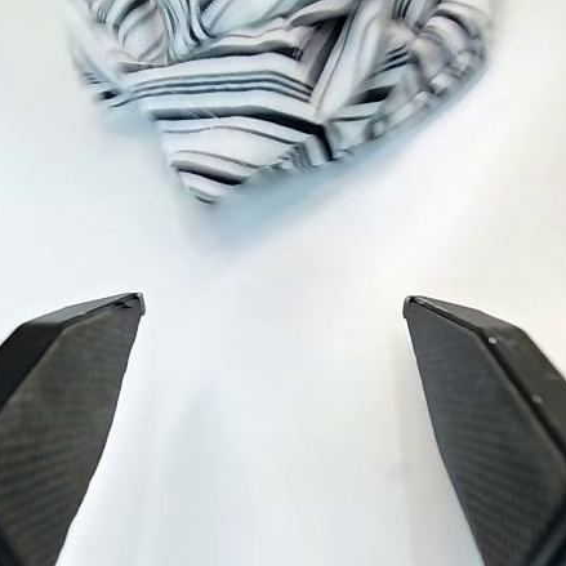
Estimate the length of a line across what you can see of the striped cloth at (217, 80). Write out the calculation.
True span: about 18.6 cm
Edge pixels: (85, 80), (464, 80)
Apparent span = 464 - 85 = 379 px
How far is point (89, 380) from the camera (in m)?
0.074
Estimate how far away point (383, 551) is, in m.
0.096
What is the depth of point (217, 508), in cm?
10.9
